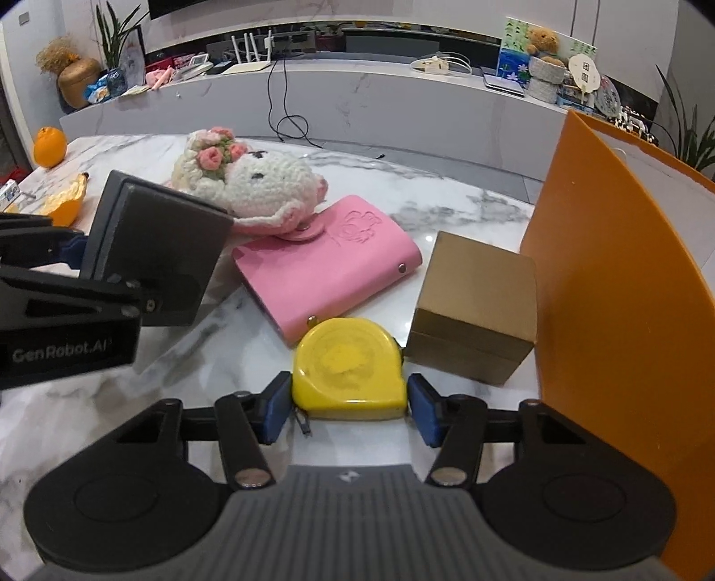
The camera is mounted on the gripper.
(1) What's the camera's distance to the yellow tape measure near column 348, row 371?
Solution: About 12.9 cm from the camera.
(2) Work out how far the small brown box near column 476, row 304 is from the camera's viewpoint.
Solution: 13.7 cm or so.
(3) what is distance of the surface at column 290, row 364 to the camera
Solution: Close to 16.8 cm.
